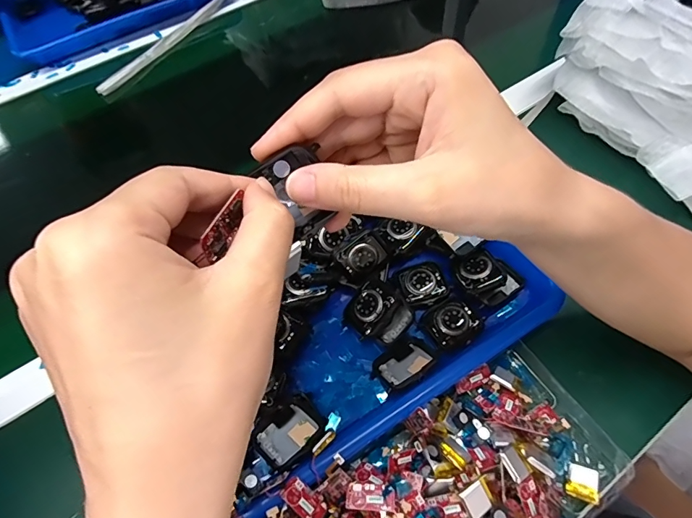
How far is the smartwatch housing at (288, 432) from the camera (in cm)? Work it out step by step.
Endpoints: (258, 454), (312, 403)
Physical span ≈ 5.0 cm
Span in pixels = √((312 - 258)² + (454 - 403)²) = 74 px
Focal length ≈ 420 px
Distance = focal length × physical span / span in pixels = 420 × 5.0 / 74 = 28.4 cm
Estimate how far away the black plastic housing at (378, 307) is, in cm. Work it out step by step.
Endpoints: (357, 291), (401, 335)
Physical span ≈ 4.8 cm
Span in pixels = √((401 - 357)² + (335 - 291)²) = 62 px
Distance = focal length × physical span / span in pixels = 420 × 4.8 / 62 = 32.5 cm
